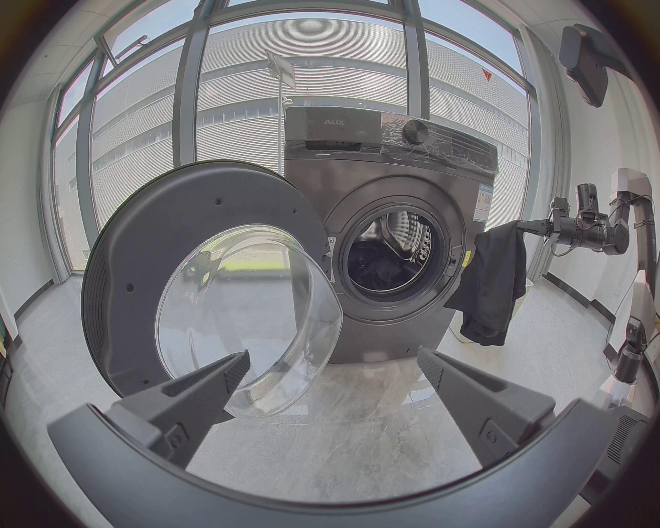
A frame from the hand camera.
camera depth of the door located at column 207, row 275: 18.6 centimetres.
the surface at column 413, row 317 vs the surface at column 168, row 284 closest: The surface at column 168, row 284.
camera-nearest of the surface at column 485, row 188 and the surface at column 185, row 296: The surface at column 185, row 296.
